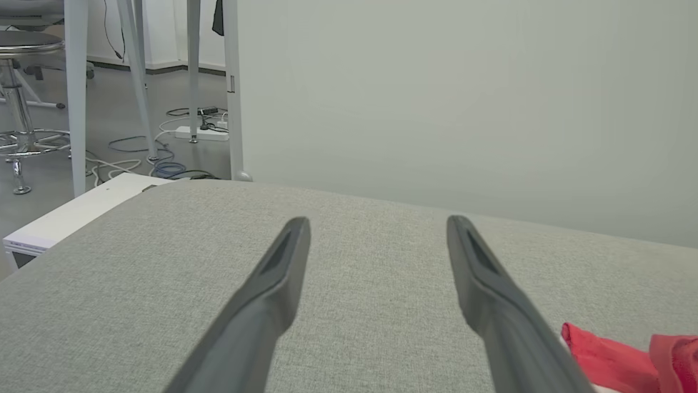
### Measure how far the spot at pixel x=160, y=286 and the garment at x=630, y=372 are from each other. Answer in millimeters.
387 millimeters

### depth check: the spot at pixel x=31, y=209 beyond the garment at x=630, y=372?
yep

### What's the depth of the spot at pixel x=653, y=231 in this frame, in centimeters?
68.3 centimeters

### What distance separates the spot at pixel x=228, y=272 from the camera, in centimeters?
33.5 centimeters

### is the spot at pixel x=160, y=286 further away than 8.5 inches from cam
yep

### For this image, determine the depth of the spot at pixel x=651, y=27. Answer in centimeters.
53.7 centimeters

